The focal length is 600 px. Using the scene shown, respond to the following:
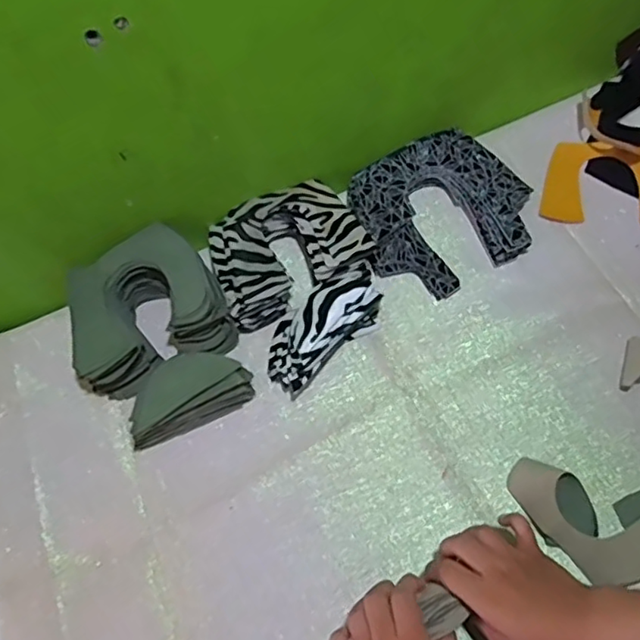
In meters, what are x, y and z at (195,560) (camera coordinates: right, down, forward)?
(-0.114, 0.223, 0.582)

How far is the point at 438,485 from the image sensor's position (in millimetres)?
576

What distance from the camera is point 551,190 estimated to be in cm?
69.5

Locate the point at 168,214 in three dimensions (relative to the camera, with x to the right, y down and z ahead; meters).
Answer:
(-0.165, -0.117, 0.683)

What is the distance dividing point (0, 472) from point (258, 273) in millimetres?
321

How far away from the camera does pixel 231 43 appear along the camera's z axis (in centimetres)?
53.4

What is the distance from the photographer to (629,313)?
2.040 ft

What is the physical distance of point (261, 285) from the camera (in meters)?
0.648

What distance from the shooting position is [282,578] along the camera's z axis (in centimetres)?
56.5

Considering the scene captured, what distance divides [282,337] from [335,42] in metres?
0.304

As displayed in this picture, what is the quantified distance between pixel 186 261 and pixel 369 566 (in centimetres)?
35.4

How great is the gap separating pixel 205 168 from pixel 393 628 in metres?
0.467

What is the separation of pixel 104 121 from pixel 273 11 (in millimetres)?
179

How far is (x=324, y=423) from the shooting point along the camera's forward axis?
0.619 meters

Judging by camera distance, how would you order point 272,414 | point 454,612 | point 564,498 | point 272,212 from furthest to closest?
point 272,212 → point 272,414 → point 564,498 → point 454,612

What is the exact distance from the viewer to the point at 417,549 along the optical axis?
0.552 metres

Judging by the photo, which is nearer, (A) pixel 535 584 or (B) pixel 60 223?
(A) pixel 535 584

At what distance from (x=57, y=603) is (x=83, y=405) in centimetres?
18.6

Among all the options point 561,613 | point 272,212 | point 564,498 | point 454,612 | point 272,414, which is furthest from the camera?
point 272,212

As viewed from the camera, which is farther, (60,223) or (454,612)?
(60,223)

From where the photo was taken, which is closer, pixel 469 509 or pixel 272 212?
pixel 469 509

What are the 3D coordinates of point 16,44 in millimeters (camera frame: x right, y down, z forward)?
(-228, -210, 476)

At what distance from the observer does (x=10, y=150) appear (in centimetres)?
54.7
